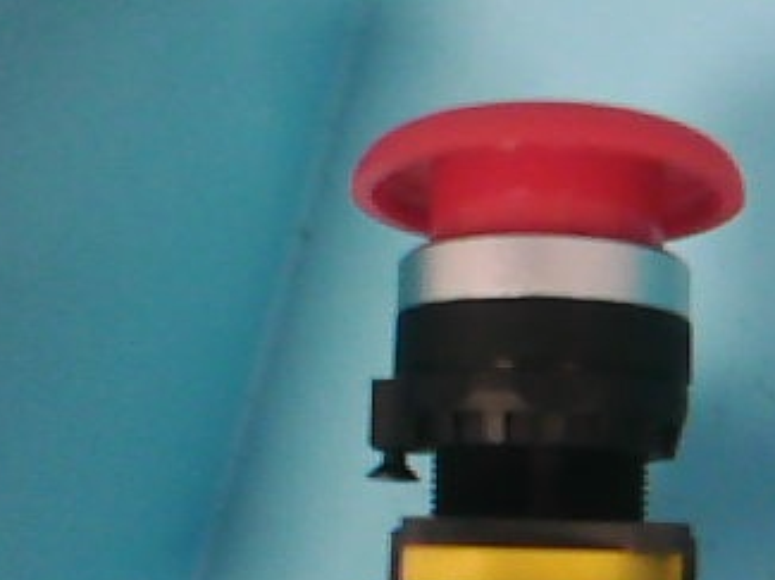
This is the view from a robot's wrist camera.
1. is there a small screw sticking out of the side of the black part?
yes, on the left side
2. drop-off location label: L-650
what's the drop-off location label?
The drop-off location label is L-650.
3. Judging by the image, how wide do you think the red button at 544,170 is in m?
0.012
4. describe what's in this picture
A red mushroom-head push button with a silver ring and black threaded body sits above a black-edged yellow part, against a blurry blue-teal background.
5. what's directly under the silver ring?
a black collar
